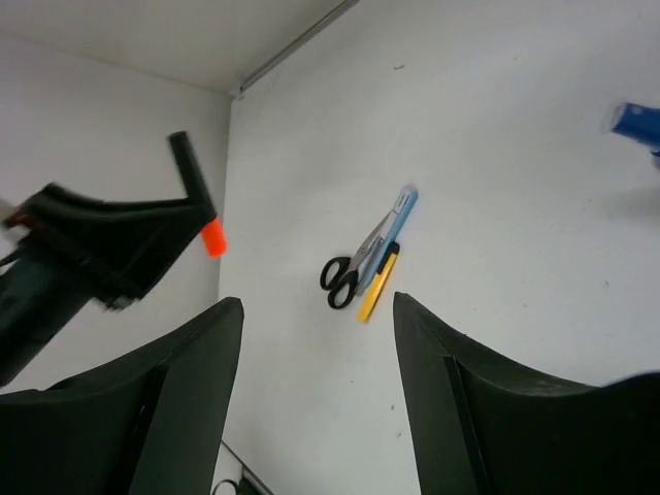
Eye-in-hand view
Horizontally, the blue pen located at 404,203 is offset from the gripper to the right.
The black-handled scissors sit 342 mm from the gripper's fingertips.
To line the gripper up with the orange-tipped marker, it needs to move 94 mm left.
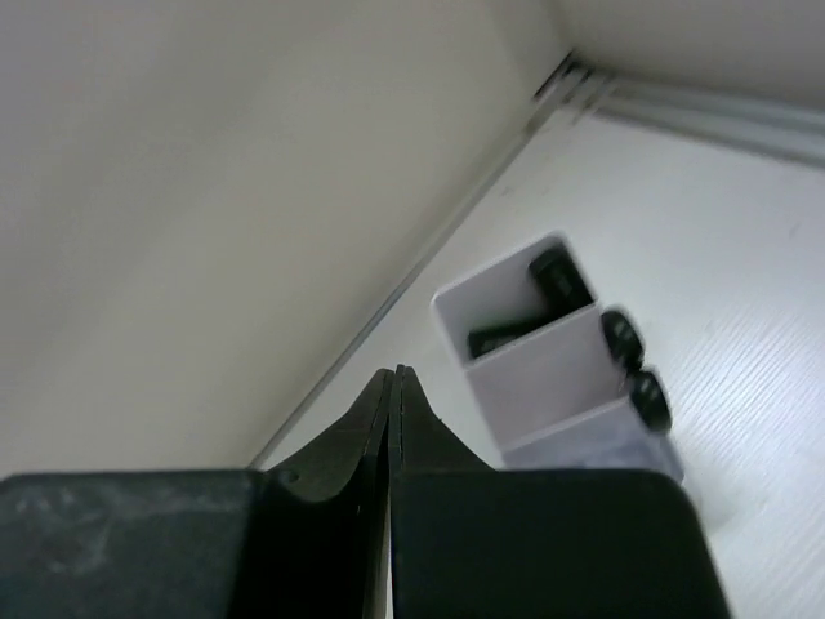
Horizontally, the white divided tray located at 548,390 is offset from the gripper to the right.
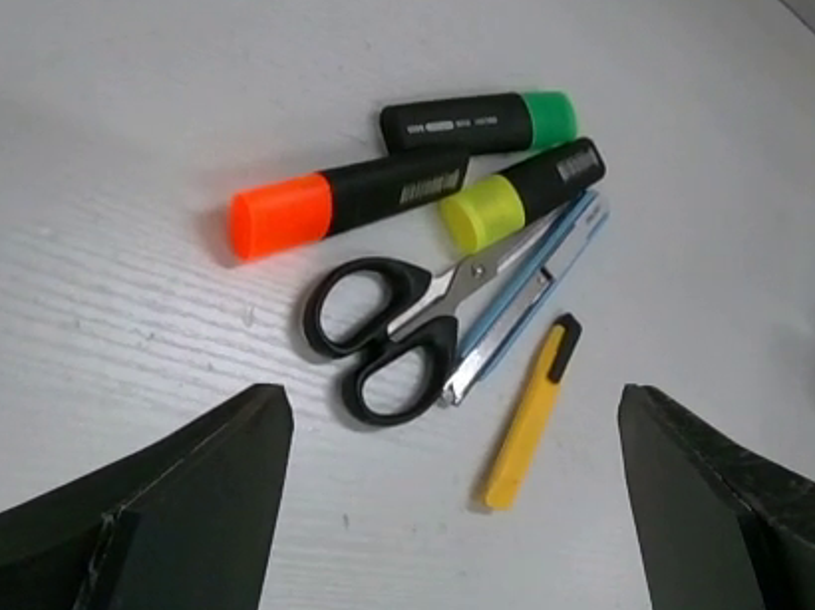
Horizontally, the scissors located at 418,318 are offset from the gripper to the left.
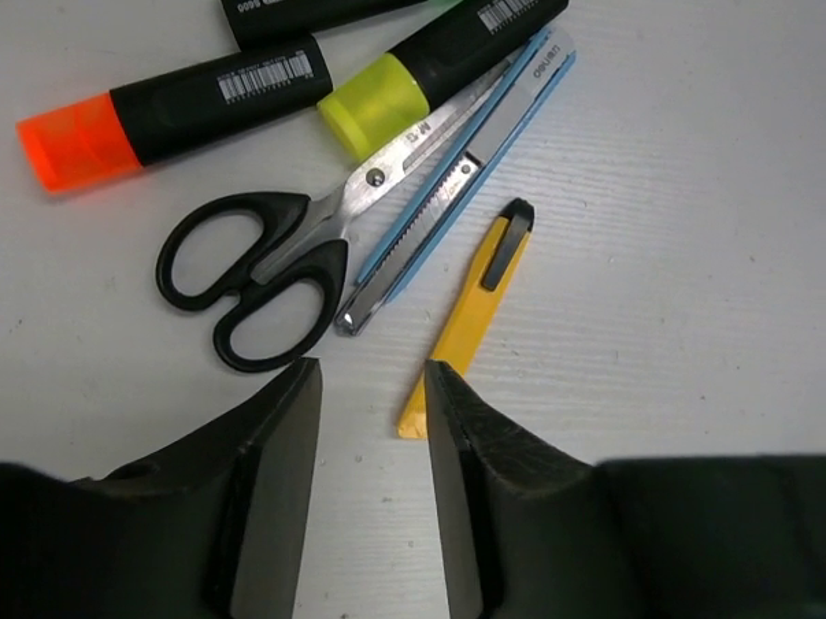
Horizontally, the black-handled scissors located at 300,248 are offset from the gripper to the left.
